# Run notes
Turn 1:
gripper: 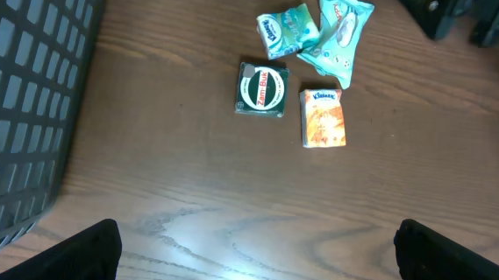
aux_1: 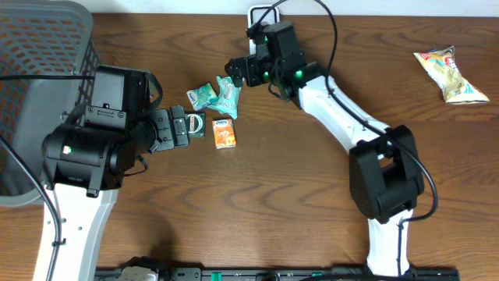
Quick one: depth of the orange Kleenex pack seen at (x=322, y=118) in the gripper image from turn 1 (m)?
approx. 0.354 metres
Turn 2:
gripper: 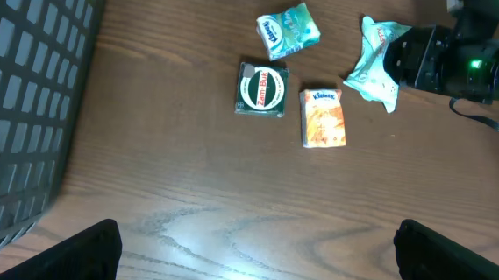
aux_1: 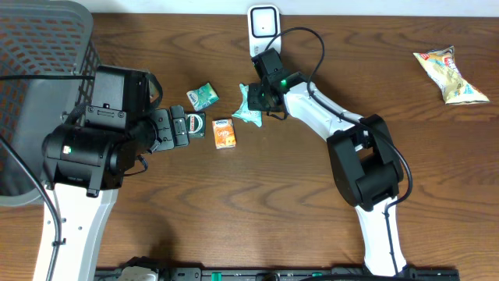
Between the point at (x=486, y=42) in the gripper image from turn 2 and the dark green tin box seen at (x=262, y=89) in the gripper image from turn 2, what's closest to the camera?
the point at (x=486, y=42) in the gripper image from turn 2
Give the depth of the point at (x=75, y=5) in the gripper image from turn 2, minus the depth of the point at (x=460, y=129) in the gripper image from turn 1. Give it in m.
-0.109 metres
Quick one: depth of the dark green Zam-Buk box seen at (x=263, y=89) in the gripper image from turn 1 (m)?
approx. 0.360 metres
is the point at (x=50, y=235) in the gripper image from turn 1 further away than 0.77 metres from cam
no
